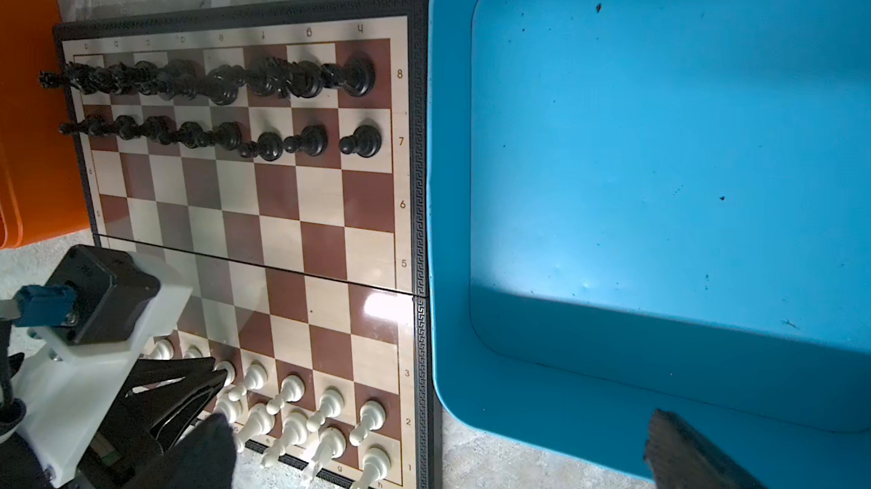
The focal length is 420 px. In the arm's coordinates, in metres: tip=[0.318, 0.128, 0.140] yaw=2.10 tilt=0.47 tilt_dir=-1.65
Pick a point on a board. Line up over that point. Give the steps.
Board: at (295, 237)
Where the gripper would land: (532, 251)
Offset right in the picture: about -0.137 m
Offset up in the picture: about -0.005 m (measured in the arm's xy plane; from this camera angle, the point appears above the landing spot)
Picture right, in the arm's axes = (cos(yaw), sin(yaw)) = (cos(2.10), sin(2.10)) = (-0.505, 0.863)
Picture up, in the arm's axes = (-sin(yaw), cos(yaw)) = (-0.863, -0.505)
Move = offset right * picture right + offset up * picture up = -0.137 * (-0.505, 0.863) + (-0.005) * (-0.863, -0.505) = (0.074, -0.116) m
Target = tip + move = (0.318, 0.128) + (0.074, -0.116) = (0.392, 0.012) m
Distance to move = sqrt(0.074^2 + (-0.116)^2) = 0.138 m
Already lined up (within 0.02 m)? 0.138 >= 0.02, so no
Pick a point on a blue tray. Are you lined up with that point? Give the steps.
Blue tray: at (722, 211)
Where the gripper would land: (532, 251)
Offset right in the picture: about 0.078 m
Offset up in the picture: about 0.027 m
Picture right, in the arm's axes = (cos(yaw), sin(yaw)) = (cos(2.10), sin(2.10)) = (-0.505, 0.863)
Picture up, in the arm's axes = (-sin(yaw), cos(yaw)) = (-0.863, -0.505)
Move = offset right * picture right + offset up * picture up = 0.078 * (-0.505, 0.863) + 0.027 * (-0.863, -0.505) = (-0.063, 0.054) m
Target = tip + move = (0.318, 0.128) + (-0.063, 0.054) = (0.255, 0.182) m
Distance to move = sqrt((-0.063)^2 + 0.054^2) = 0.083 m
Lined up (within 0.02 m)? 0.083 >= 0.02, so no
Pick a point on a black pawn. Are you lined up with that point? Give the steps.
Black pawn: at (361, 144)
Where the gripper would land: (532, 251)
Offset right in the picture: about -0.081 m
Offset up in the picture: about 0.050 m
Picture right, in the arm's axes = (cos(yaw), sin(yaw)) = (cos(2.10), sin(2.10)) = (-0.505, 0.863)
Picture up, in the arm's axes = (-sin(yaw), cos(yaw)) = (-0.863, -0.505)
Move = offset right * picture right + offset up * picture up = -0.081 * (-0.505, 0.863) + 0.050 * (-0.863, -0.505) = (-0.002, -0.095) m
Target = tip + move = (0.318, 0.128) + (-0.002, -0.095) = (0.316, 0.033) m
Distance to move = sqrt((-0.002)^2 + (-0.095)^2) = 0.095 m
Lined up (within 0.02 m)? 0.095 >= 0.02, so no
